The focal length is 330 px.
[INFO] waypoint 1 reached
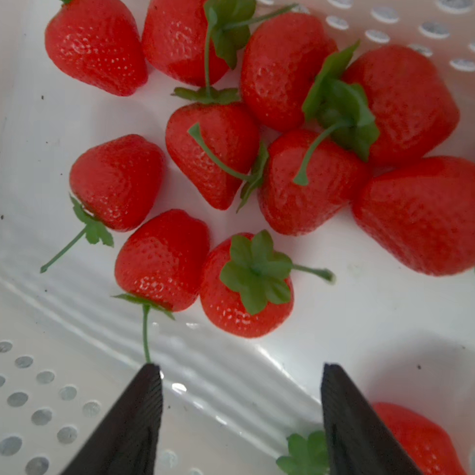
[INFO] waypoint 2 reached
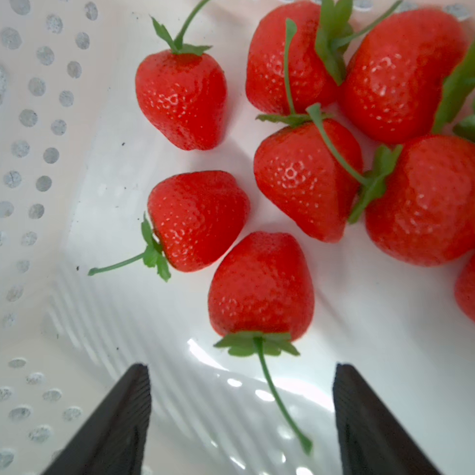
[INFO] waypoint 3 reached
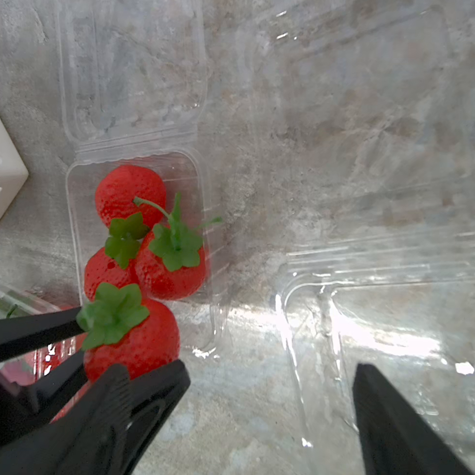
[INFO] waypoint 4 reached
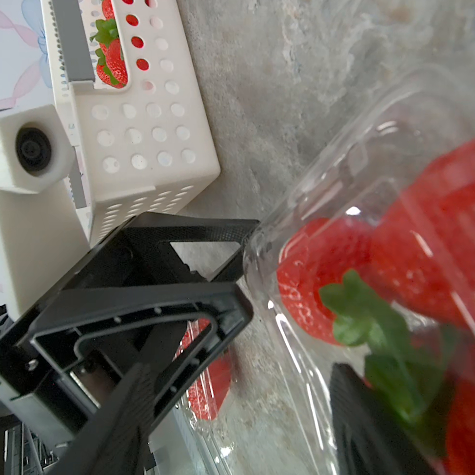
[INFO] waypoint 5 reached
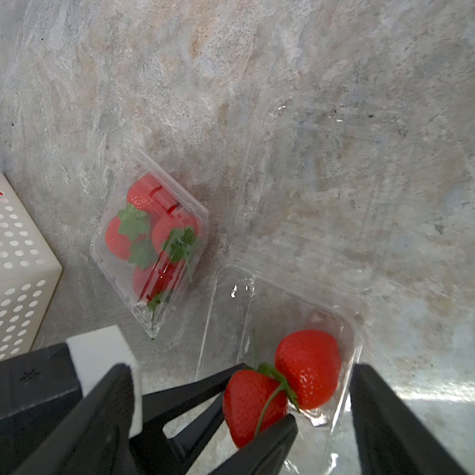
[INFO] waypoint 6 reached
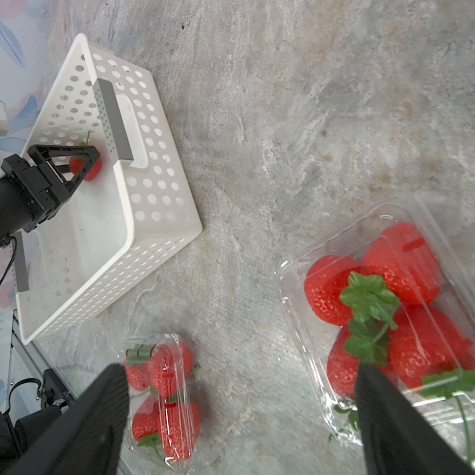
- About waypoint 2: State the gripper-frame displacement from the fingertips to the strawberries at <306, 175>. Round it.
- 2 centimeters to the right, 4 centimeters up and 4 centimeters forward
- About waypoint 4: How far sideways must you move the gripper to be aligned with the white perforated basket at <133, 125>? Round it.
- 7 centimeters to the left
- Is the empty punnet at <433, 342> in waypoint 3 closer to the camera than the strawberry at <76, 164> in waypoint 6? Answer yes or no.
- Yes
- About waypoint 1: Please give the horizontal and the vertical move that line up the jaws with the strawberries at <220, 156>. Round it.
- 1 centimeter to the left and 4 centimeters up
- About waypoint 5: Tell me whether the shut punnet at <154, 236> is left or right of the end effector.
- Left
